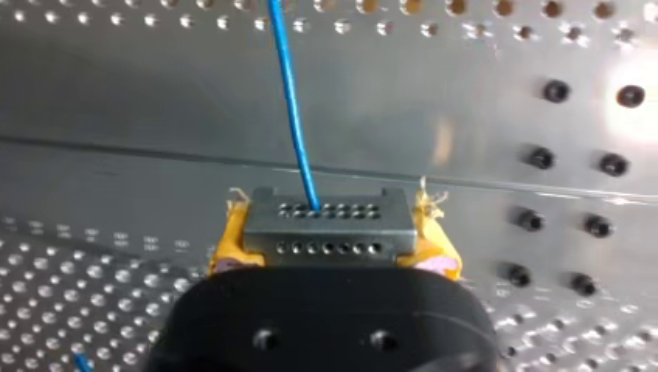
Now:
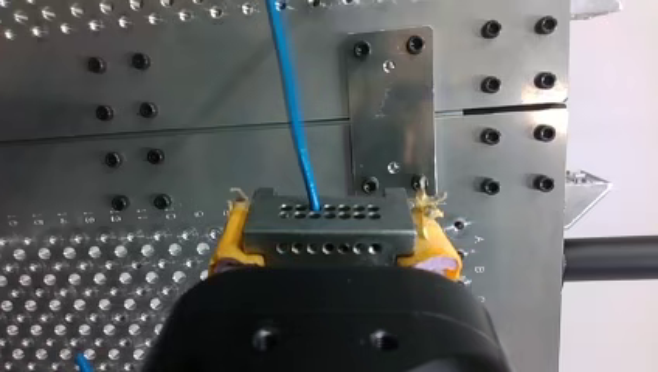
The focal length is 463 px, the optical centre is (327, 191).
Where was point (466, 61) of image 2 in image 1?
out of view
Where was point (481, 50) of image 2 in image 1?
out of view
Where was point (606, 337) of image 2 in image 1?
out of view
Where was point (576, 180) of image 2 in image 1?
out of view
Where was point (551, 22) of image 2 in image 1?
out of view
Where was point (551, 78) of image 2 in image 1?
out of view
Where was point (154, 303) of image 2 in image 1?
out of view
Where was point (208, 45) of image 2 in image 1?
out of view
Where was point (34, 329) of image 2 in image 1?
out of view
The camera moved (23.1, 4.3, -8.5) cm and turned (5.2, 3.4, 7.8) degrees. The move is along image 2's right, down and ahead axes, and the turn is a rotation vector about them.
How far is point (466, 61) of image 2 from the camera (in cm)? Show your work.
In image 1: out of view, so can't triangulate
Estimated depth ≈ 27.3 cm
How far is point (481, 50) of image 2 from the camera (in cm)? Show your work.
In image 1: out of view, so can't triangulate
Estimated depth ≈ 27.0 cm
